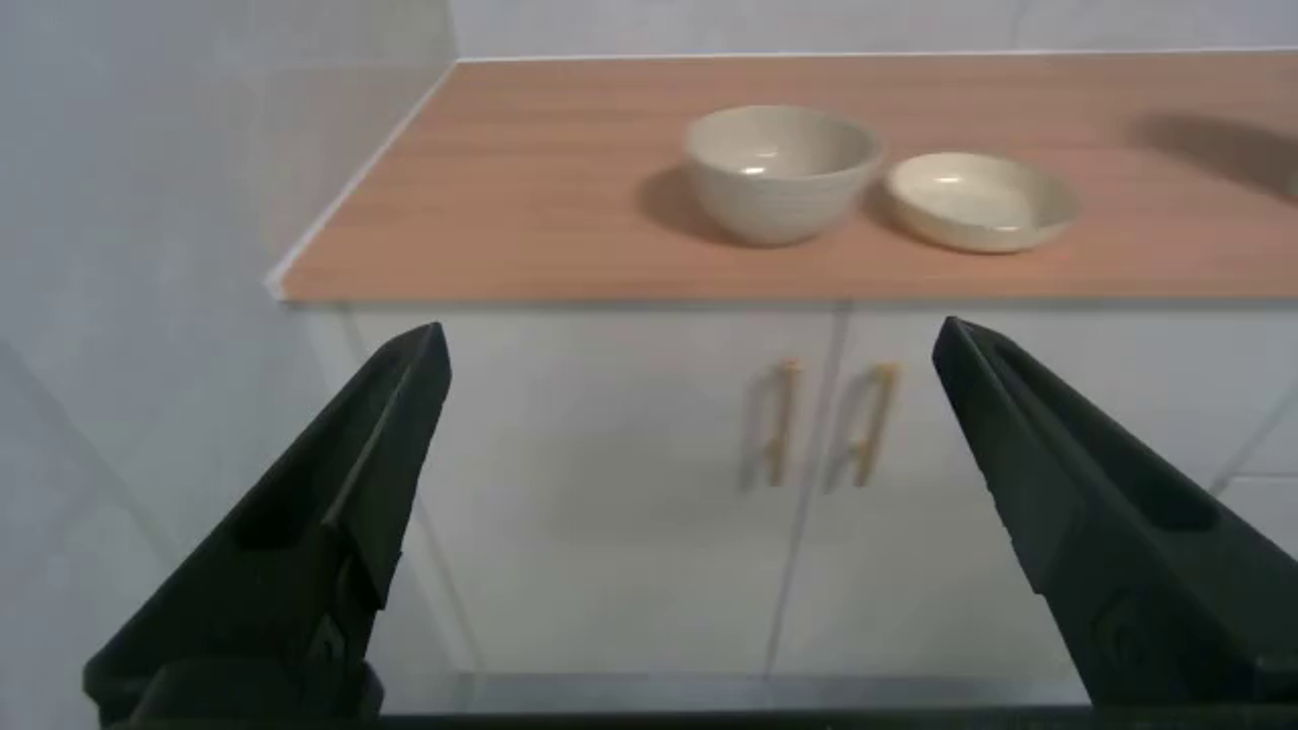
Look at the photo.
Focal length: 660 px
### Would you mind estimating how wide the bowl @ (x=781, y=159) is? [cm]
About 12.4 cm across.

